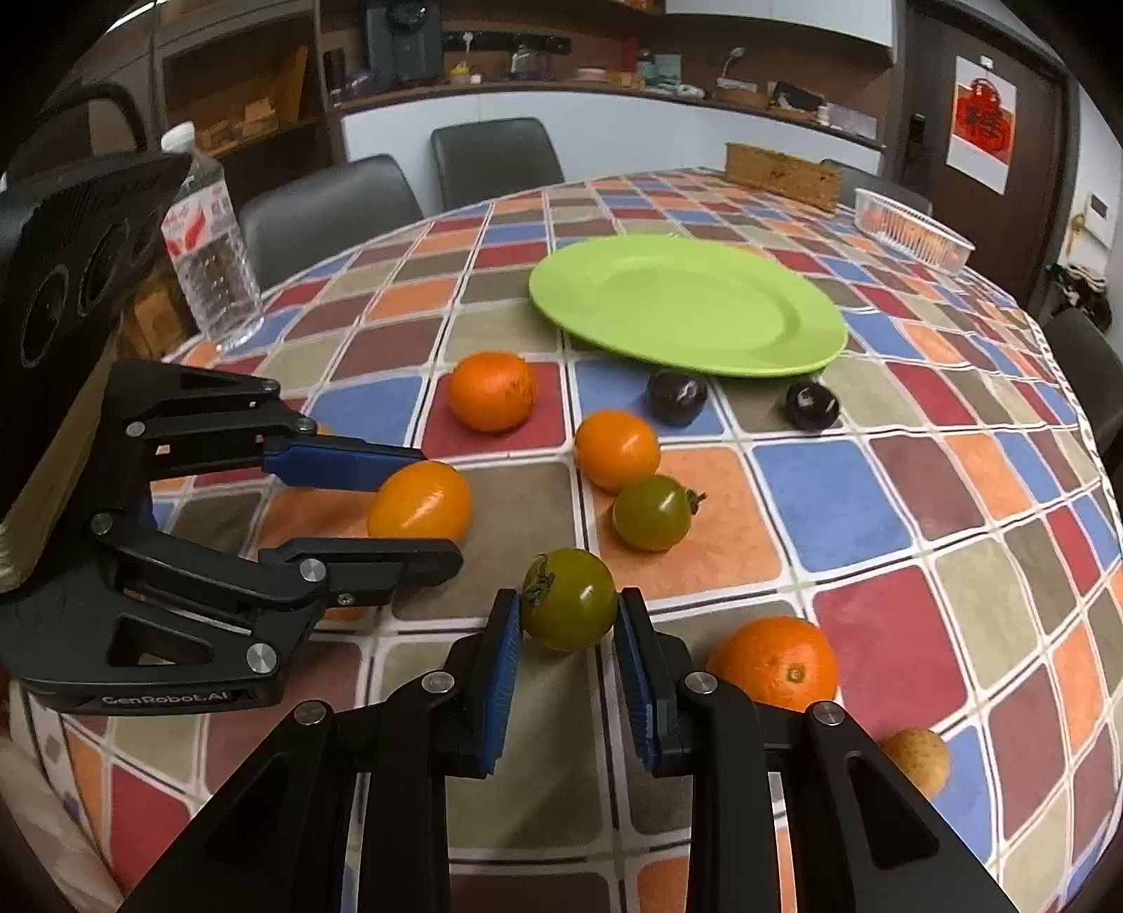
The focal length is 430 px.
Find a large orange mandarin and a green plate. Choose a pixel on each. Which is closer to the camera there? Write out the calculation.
Large orange mandarin: pixel (618, 451), depth ≈ 15.2 cm
Green plate: pixel (680, 303), depth ≈ 26.9 cm
Depths: 15.2 < 26.9
Closer: large orange mandarin
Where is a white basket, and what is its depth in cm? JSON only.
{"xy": [886, 220], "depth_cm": 48.7}
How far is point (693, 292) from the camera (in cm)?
28.1
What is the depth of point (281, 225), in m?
0.58
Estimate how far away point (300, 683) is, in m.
0.12
